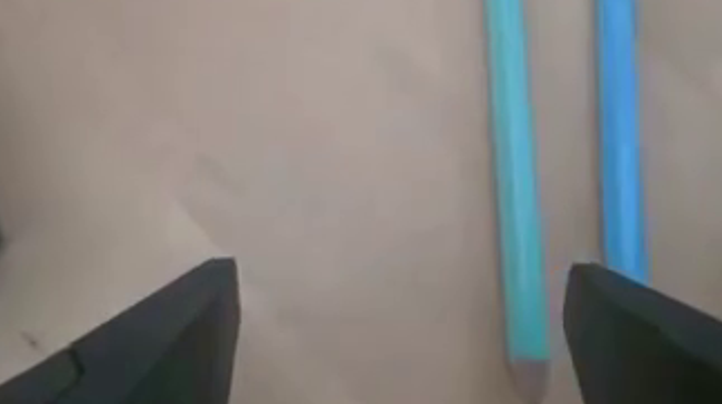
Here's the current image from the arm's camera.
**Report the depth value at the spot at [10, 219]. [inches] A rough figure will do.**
5

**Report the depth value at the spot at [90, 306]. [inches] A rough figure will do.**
5

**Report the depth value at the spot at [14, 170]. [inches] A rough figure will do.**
5

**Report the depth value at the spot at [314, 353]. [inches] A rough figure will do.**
5

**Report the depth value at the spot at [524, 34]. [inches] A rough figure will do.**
6

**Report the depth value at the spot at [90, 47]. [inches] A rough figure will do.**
5

